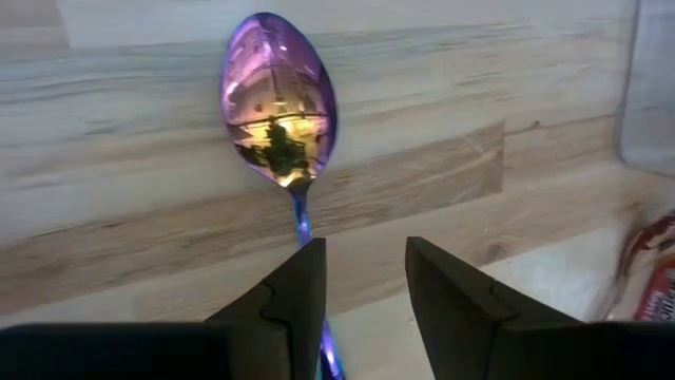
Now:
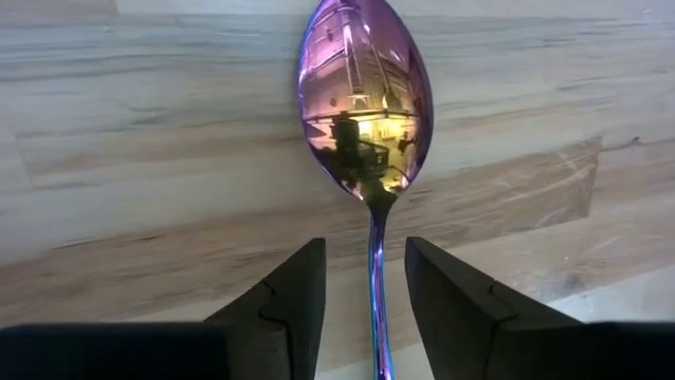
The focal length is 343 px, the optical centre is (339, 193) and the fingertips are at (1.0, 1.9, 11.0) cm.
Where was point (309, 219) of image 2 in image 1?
[247, 204]
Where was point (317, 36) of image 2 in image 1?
[239, 55]
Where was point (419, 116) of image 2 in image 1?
[329, 115]
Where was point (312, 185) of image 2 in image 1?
[245, 176]
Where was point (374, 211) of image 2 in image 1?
[294, 194]
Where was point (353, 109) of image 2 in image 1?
[276, 113]
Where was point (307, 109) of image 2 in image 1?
[236, 115]
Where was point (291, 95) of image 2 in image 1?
[218, 104]
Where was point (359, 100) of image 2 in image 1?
[280, 106]
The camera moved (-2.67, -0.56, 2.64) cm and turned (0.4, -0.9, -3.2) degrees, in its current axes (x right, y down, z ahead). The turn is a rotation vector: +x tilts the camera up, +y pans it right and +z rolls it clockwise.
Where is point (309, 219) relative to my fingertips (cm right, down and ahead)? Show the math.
Match in image 1: (247, 204)
Lens distortion: small
Without the rotation = (247, 204) rotated by (-0.4, 0.9, 3.2) degrees = (252, 201)
Shift in x = 252 - 309 = -57 px
Pixels from centre = 252 - 339 = -87 px
Depth = (focal length * move right - pixels from centre * move ahead) / shift = (343 * (-2.67) - (-87) * 2.64) / (-57) = (-915.81 - (-229.68)) / (-57) = -686.13 / (-57) = 12.0 cm
Right of the camera = (x - centre x) * depth / focal length = (309 - 339) * 12.0 / 343 = -1.0 cm
Down from the camera = (y - centre y) * depth / focal length = (219 - 193) * 12.0 / 343 = 0.9 cm
From the fingertips = (right, down, depth) - fingertips = (-1.0, 0.9, 12.0) - (1.0, 1.9, 11.0) = (-2.0, -1.0, 1.0) cm
Between the fingers? maybe
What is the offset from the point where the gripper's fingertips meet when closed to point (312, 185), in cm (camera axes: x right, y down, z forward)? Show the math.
Match in image 1: (245, 176)
Lens distortion: small
Without the rotation = (245, 176) rotated by (-0.4, 0.9, 3.2) degrees = (252, 173)
Shift in x = 252 - 312 = -60 px
Pixels from centre = 252 - 339 = -87 px
Depth = (focal length * move right - pixels from centre * move ahead) / shift = (343 * (-2.67) - (-87) * 2.64) / (-60) = (-915.81 - (-229.68)) / (-60) = -686.13 / (-60) = 11.4 cm
Right of the camera = (x - centre x) * depth / focal length = (312 - 339) * 11.4 / 343 = -0.9 cm
Down from the camera = (y - centre y) * depth / focal length = (185 - 193) * 11.4 / 343 = -0.3 cm
From the fingertips = (right, down, depth) - fingertips = (-0.9, -0.3, 11.4) - (1.0, 1.9, 11.0) = (-1.9, -2.2, 0.4) cm
Between the fingers? no
